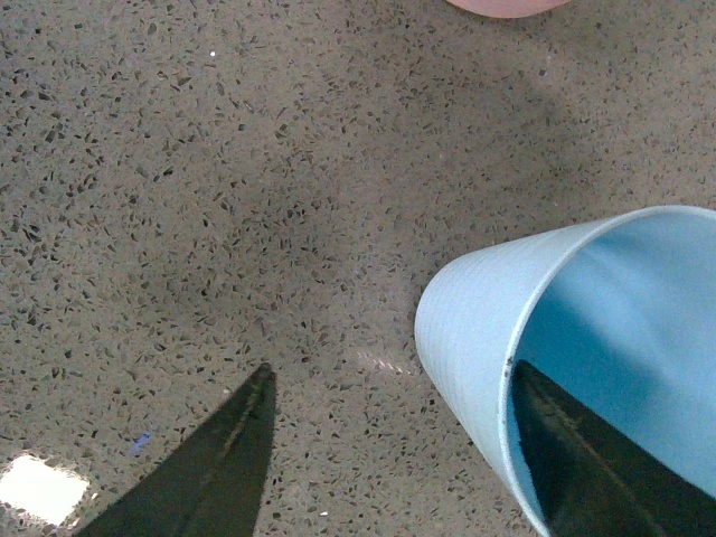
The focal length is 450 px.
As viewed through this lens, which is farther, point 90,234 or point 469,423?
point 90,234

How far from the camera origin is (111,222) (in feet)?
0.439

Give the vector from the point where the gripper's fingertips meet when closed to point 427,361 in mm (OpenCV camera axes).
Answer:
(15, 6, 44)

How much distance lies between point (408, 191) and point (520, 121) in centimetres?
5.6

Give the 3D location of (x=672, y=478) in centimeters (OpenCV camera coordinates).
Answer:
(4.7, 3.0, 6.5)

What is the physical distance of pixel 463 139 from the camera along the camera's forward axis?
0.546 ft

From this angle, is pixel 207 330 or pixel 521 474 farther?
pixel 207 330

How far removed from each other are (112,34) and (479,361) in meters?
0.142

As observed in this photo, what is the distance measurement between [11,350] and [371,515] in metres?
0.126

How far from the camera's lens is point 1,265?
126 mm

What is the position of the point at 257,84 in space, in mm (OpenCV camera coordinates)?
(-33, -62, 146)

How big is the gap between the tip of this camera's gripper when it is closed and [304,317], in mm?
57

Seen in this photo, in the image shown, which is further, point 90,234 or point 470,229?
point 470,229

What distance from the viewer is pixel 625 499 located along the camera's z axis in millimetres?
63

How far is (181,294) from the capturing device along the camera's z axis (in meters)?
0.139

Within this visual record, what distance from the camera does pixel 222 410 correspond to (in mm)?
81

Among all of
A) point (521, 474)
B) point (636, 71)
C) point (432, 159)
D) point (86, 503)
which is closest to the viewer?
point (521, 474)

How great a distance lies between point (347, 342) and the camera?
15.4 centimetres

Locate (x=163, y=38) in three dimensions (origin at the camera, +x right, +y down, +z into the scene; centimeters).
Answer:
(-6.1, -7.4, 13.8)

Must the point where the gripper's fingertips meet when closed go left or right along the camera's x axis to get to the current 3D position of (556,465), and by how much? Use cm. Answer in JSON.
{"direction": "right", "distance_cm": 2.8}

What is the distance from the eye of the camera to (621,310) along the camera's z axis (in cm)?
13.5

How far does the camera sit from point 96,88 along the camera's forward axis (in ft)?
0.436

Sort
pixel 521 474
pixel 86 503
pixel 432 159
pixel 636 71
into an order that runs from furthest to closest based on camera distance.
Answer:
pixel 636 71, pixel 432 159, pixel 86 503, pixel 521 474

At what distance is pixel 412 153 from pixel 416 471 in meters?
0.115

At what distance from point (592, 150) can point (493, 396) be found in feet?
0.463

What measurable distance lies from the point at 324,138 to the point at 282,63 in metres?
0.028

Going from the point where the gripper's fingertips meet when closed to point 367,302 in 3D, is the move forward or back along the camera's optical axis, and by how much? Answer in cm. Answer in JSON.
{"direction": "forward", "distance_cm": 5.6}
